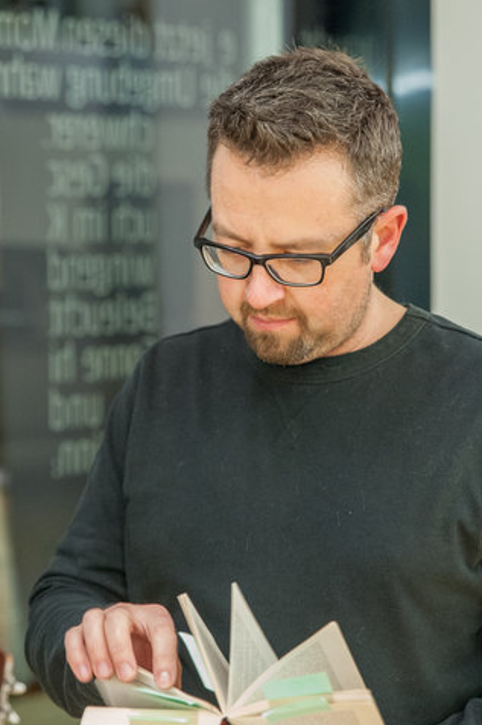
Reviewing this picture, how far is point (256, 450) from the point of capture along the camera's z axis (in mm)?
1605

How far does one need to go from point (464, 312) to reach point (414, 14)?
28.5 inches

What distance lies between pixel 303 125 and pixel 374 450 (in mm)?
412

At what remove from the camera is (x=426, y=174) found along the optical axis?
2.95 m

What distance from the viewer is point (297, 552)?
1537mm

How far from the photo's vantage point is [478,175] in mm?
3033

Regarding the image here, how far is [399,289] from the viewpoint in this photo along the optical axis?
117 inches

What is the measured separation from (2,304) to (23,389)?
0.21m

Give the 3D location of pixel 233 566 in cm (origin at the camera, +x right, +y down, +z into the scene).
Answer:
(-1, 26, 157)

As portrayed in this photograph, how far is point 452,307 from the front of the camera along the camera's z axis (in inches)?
118

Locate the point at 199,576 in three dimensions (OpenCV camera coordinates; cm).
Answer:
(-5, 27, 158)

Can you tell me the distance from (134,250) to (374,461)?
1.69 meters

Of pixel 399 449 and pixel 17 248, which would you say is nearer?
pixel 399 449

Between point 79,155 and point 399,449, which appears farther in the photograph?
point 79,155

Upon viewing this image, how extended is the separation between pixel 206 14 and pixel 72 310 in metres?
0.83

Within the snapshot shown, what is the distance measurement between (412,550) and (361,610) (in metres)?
0.10

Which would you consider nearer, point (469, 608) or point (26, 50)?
point (469, 608)

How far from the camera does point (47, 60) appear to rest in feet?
9.67

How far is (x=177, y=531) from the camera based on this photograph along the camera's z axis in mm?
1608

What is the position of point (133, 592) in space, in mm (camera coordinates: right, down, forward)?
(-144, 306, 1659)

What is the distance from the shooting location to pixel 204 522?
5.24 feet
